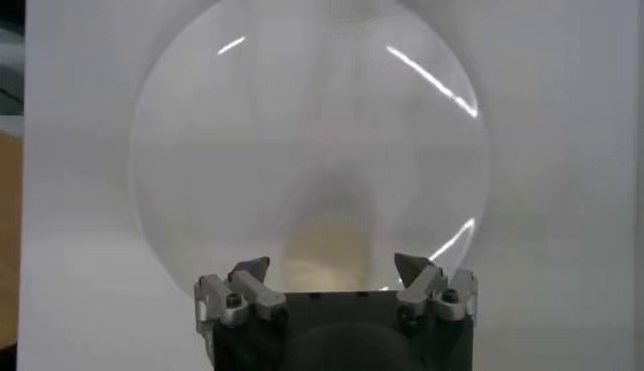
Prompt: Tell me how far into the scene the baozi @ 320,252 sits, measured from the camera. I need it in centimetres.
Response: 31.4 cm

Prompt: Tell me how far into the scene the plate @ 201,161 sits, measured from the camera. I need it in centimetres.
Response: 30.2 cm

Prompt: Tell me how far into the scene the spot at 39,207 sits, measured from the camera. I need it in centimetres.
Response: 30.1 cm

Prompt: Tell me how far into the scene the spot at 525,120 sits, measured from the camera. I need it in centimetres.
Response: 33.0 cm

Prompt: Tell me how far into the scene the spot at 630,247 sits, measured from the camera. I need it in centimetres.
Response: 33.8 cm

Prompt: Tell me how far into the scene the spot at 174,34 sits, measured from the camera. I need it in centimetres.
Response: 31.0 cm

